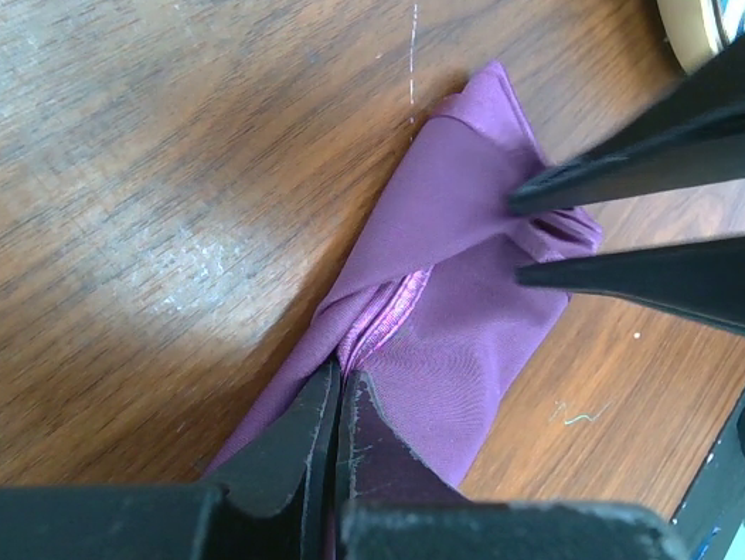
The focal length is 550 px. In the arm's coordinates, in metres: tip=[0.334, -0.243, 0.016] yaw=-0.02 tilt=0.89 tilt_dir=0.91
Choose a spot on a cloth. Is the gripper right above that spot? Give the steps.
Cloth: at (425, 312)
Where the gripper would land: (325, 372)
Error right in the picture ≈ 0.028 m
Error up in the picture ≈ 0.016 m
Picture right, in the arm's axes = (cos(yaw), sin(yaw)) = (cos(-0.02), sin(-0.02)) = (1.000, -0.020)
Picture up, in the arm's axes = (-sin(yaw), cos(yaw)) = (0.020, 1.000)
Move = error right × picture right + error up × picture up = 0.028 × (1.000, -0.020) + 0.016 × (0.020, 1.000) = (0.028, 0.015) m
Target = tip + move = (0.334, -0.243) + (0.028, 0.015) = (0.362, -0.228) m
Length of the move = √(0.028² + 0.015²) = 0.032 m
Lined up (within 0.02 m)? 0.032 ≥ 0.02, so no
